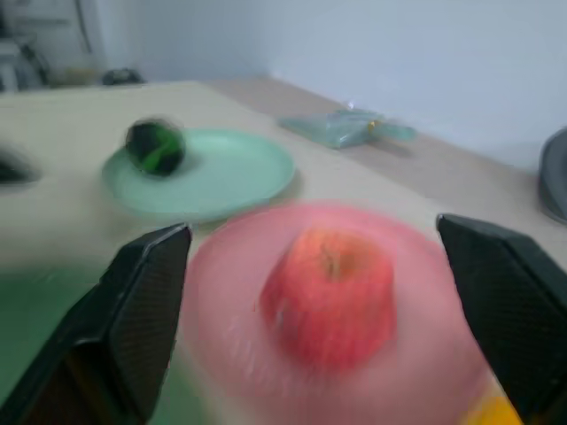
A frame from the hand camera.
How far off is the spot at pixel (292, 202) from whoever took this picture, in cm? Approx. 35.5 cm.
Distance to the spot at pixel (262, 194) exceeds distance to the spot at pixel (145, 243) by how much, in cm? Approx. 28.4 cm.
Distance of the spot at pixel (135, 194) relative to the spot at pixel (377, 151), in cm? Approx. 32.7 cm.
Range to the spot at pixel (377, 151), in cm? Approx. 49.7 cm.
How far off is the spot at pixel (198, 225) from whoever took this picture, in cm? Approx. 30.6 cm.
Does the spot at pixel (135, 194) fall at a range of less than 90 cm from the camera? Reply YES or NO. YES.
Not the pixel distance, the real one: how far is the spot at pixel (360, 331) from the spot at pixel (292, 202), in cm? Approx. 18.2 cm.
